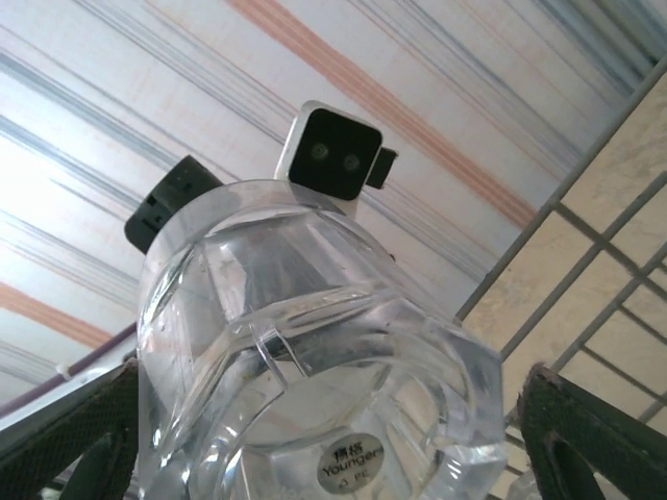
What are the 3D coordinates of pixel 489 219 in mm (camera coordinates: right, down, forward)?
(240, -43, 621)

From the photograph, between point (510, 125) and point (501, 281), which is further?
point (510, 125)

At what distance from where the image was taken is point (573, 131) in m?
0.583

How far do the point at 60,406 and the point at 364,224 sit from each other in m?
0.548

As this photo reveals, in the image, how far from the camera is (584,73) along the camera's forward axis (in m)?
0.556

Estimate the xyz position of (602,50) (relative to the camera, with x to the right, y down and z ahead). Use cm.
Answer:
(36.3, -26.3, 54.4)

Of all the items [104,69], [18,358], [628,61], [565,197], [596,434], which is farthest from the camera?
[18,358]

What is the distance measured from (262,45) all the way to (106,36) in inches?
7.27

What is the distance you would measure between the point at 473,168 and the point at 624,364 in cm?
39.8

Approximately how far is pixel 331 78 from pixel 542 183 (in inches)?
13.62

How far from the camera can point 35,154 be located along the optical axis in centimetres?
52.5

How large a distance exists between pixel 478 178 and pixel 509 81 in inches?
5.29

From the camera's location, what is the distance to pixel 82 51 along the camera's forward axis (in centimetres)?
49.1

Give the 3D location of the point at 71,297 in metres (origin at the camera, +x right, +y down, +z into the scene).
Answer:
(-0.383, 0.074, 0.601)

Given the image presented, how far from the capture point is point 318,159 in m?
0.207

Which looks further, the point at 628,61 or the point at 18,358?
the point at 18,358

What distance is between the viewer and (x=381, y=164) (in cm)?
22.2

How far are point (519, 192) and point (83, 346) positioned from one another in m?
0.705

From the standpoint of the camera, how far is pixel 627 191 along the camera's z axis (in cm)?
19.0

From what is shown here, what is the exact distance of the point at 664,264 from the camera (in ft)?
0.700

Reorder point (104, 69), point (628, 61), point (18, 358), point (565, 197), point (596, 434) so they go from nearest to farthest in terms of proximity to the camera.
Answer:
1. point (596, 434)
2. point (565, 197)
3. point (104, 69)
4. point (628, 61)
5. point (18, 358)

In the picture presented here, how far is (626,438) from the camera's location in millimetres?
66
